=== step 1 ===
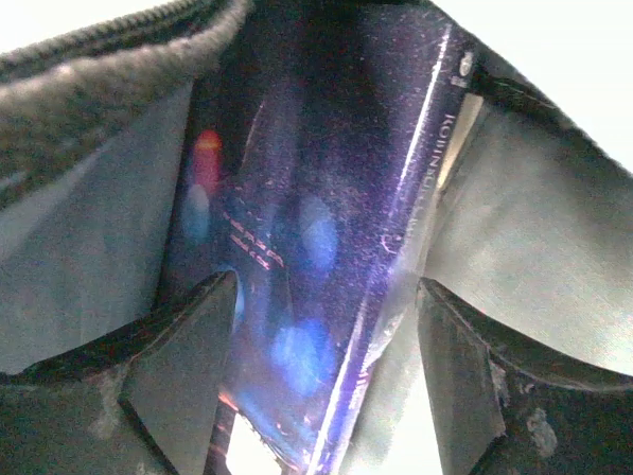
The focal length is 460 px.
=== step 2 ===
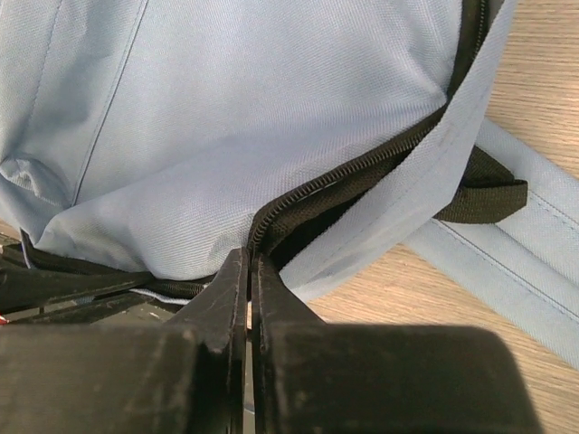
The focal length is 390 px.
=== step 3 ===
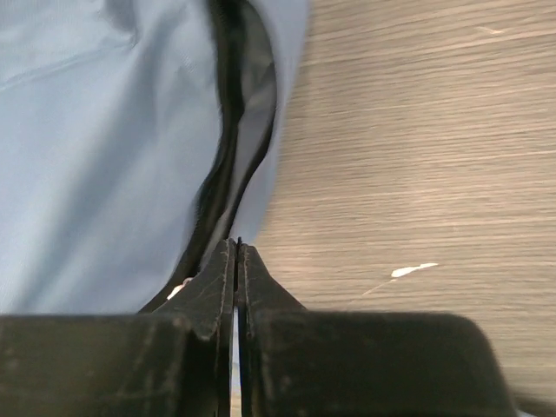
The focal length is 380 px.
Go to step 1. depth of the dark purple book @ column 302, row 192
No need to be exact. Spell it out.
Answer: sixteen centimetres
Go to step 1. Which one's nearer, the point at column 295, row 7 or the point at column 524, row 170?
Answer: the point at column 295, row 7
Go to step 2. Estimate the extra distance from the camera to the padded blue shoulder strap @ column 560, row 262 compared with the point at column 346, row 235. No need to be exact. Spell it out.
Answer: seven centimetres
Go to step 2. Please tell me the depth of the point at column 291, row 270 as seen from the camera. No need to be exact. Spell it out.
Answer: sixteen centimetres
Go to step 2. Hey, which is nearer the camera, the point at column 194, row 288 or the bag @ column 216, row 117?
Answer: the point at column 194, row 288
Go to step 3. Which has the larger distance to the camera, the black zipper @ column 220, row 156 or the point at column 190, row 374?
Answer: the black zipper @ column 220, row 156
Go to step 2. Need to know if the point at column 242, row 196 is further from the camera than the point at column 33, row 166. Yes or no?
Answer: no
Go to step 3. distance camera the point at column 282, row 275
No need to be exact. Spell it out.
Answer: twenty-six centimetres
